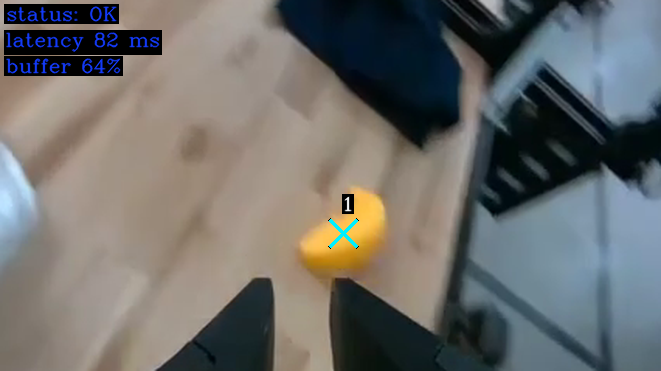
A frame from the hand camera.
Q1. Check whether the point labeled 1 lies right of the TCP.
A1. yep

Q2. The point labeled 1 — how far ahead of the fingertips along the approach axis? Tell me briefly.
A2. About 10.3 in.

